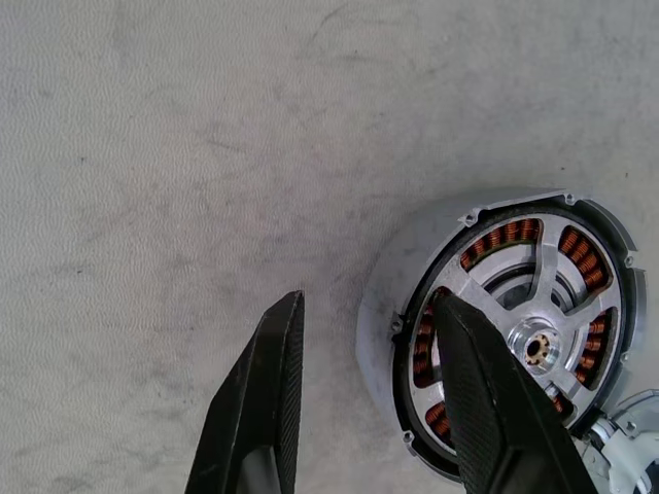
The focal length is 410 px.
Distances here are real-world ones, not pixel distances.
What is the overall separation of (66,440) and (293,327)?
0.264 feet

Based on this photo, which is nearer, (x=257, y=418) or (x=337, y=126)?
(x=257, y=418)

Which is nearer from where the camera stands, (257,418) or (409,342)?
(257,418)

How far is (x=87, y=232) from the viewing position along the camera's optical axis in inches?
4.08

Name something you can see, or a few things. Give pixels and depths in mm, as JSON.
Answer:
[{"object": "spoked rotor", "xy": [541, 310], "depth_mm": 111}]

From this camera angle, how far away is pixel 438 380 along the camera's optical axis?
0.105 meters

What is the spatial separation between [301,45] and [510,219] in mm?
73

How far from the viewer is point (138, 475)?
11.6cm

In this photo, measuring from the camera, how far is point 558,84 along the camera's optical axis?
13.8cm

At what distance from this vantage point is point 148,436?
116mm

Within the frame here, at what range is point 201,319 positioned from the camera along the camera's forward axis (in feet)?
0.379

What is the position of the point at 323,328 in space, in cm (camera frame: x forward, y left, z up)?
(12.7, 0.1, -2.8)

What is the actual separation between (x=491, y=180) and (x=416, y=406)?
0.255 ft

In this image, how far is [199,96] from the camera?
10.7 cm

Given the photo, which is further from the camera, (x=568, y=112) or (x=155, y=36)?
(x=568, y=112)

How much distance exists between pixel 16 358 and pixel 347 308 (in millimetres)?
90

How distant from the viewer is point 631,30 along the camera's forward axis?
0.143 metres

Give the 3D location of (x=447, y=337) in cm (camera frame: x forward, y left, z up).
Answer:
(8.9, -2.6, -2.1)
